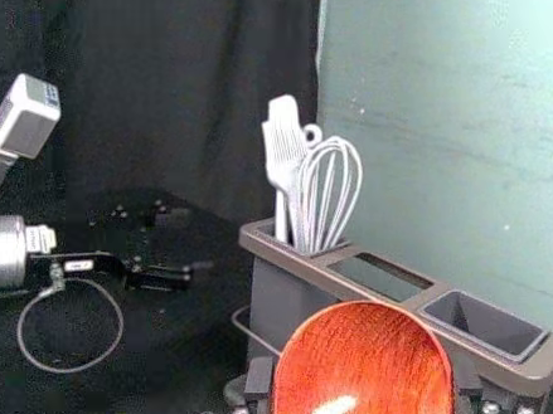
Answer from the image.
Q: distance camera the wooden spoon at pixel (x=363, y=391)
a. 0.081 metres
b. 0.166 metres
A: b.
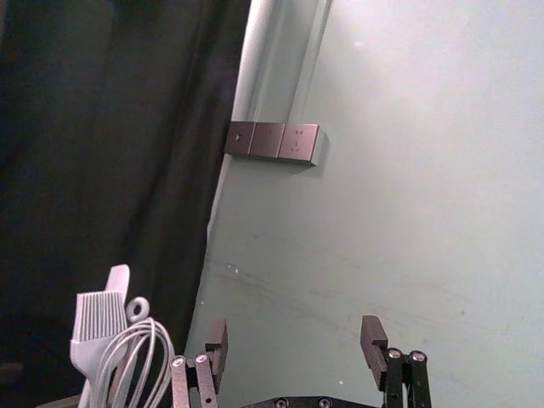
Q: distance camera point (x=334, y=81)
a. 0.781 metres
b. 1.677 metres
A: a.
